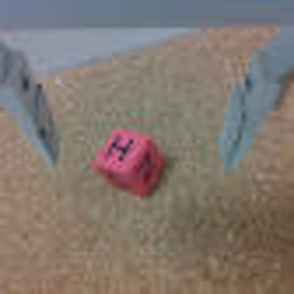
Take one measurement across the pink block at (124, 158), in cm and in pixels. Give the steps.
True size ~ 4.2 cm
Endpoints: (106, 147), (154, 176)
Apparent size = sqrt((154 - 106)**2 + (176 - 147)**2) = 56 px
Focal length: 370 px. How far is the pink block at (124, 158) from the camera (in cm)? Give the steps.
Depth = focal length * true size / apparent size = 370 * 4.2 / 56 = 27.8 cm
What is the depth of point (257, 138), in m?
0.275
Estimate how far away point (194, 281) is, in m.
0.227
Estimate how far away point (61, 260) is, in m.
0.269
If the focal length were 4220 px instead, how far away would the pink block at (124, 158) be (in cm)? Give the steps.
Depth = focal length * true size / apparent size = 4220 * 4.2 / 56 = 316.5 cm
